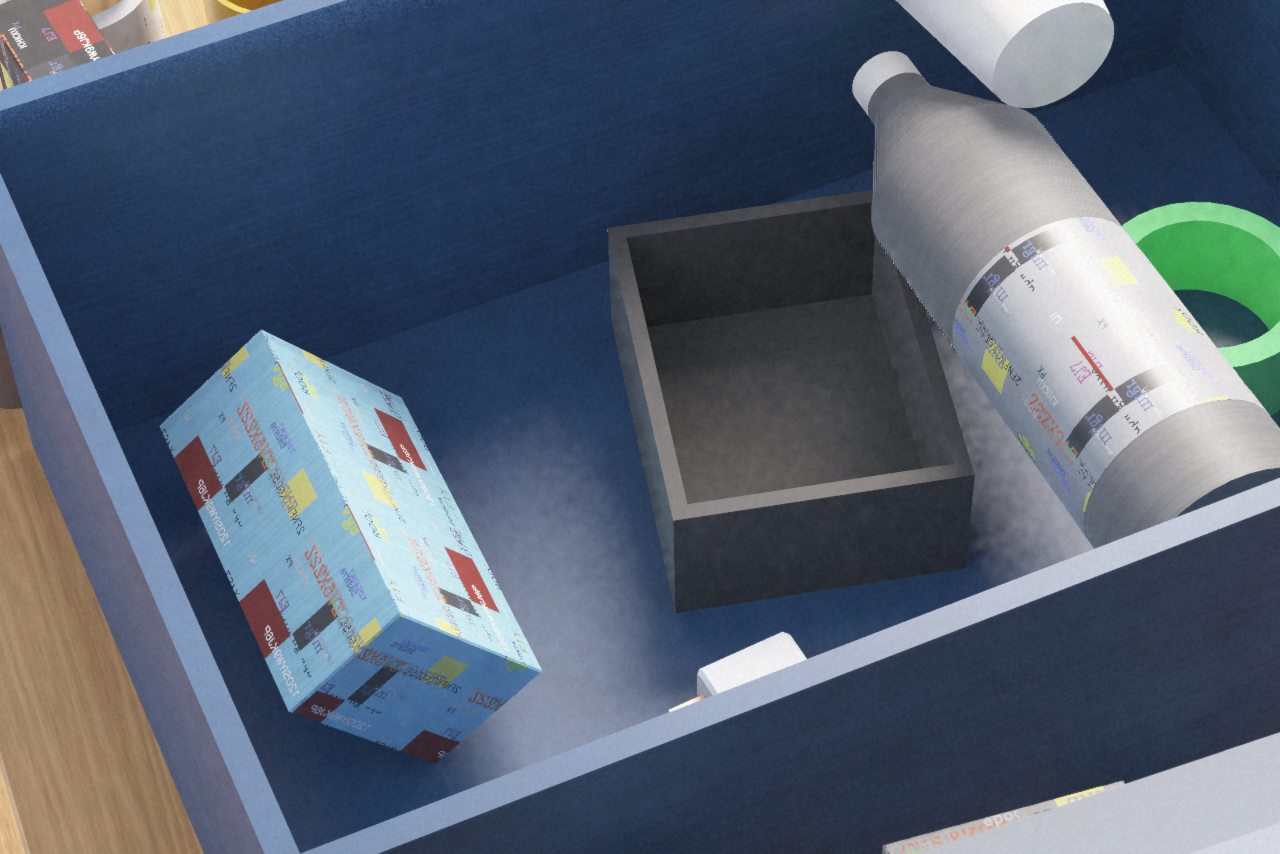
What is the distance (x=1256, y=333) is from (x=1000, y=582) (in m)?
0.189

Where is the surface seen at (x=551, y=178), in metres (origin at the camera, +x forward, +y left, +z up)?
(1.510, 0.040, 0.113)

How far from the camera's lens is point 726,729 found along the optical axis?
1153 mm

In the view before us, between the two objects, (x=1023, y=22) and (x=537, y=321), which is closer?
(x=1023, y=22)

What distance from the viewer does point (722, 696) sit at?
115.4 cm

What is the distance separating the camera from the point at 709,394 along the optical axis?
1514 mm

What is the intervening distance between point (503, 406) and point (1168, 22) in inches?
15.14

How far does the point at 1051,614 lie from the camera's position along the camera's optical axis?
1.189m

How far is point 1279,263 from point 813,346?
21.5 cm

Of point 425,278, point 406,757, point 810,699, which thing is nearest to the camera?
point 810,699

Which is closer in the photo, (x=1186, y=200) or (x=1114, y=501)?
(x=1114, y=501)

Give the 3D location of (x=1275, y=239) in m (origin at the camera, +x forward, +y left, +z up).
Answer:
(1.505, -0.289, 0.085)

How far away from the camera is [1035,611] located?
46.56 inches

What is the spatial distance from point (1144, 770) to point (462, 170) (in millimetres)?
412

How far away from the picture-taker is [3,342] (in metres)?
1.481

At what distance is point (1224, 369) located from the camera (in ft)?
4.356

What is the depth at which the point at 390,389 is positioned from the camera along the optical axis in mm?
1524
